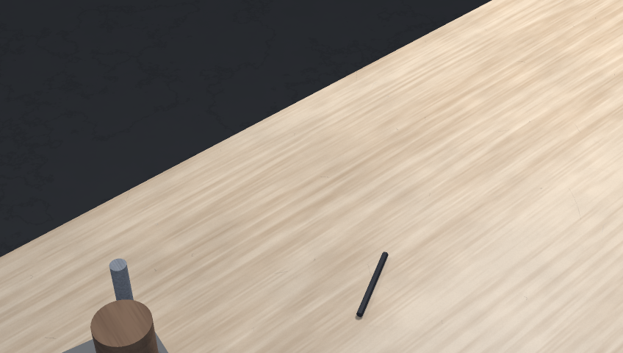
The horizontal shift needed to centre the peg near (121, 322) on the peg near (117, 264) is 0.032 m.
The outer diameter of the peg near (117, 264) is 0.008 m.
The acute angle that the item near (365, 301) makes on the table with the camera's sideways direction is 70 deg.
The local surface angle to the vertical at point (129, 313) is 90 deg.
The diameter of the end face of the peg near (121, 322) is 0.028 m.
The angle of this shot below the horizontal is 41 deg.
